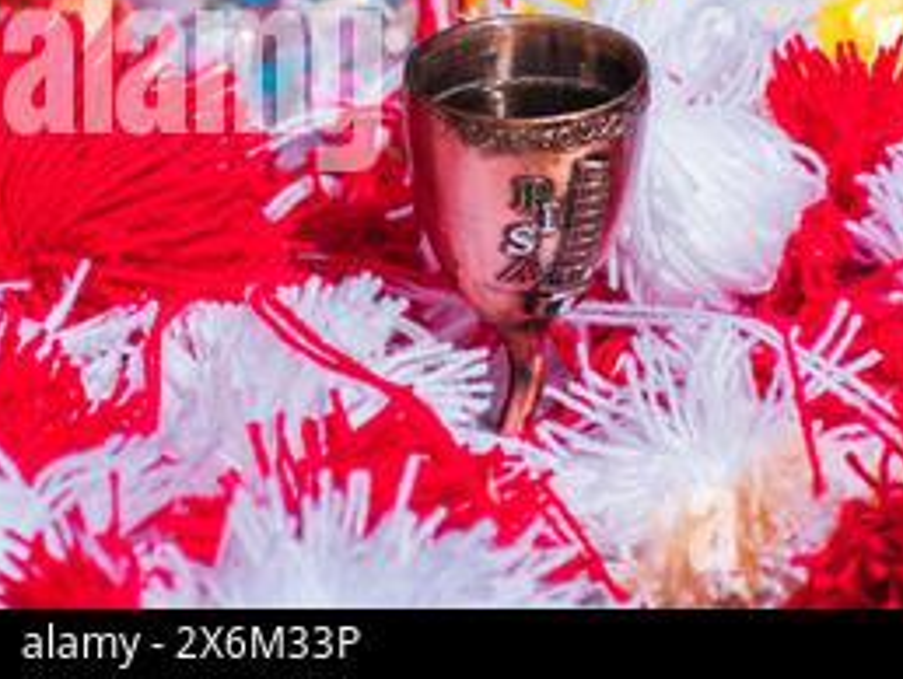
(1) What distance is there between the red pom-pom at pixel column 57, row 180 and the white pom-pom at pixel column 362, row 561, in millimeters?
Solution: 123 millimetres or so.
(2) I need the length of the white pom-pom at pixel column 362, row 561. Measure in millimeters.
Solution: I'd put the white pom-pom at pixel column 362, row 561 at 79 millimetres.
